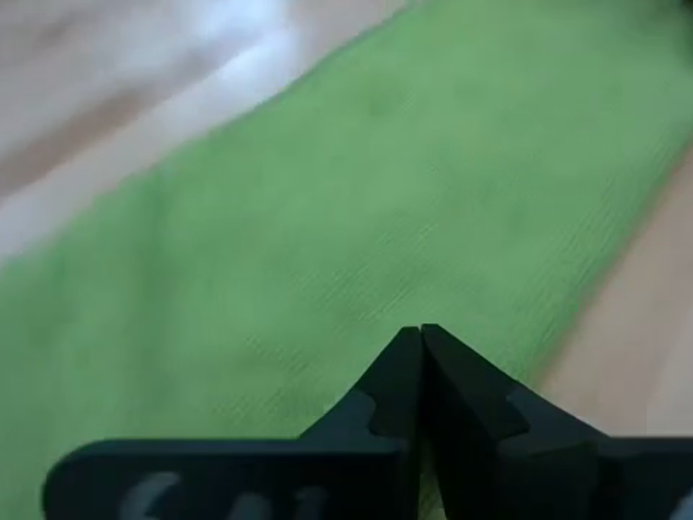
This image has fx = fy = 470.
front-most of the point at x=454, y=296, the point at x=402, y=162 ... the point at x=454, y=296
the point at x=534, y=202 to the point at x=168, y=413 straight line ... 5.0 inches
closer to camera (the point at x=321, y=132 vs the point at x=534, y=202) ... the point at x=534, y=202
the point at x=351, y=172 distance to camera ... 6.7 inches
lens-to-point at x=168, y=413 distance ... 4.9 inches
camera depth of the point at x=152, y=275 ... 6.0 inches
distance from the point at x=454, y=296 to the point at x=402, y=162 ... 2.3 inches
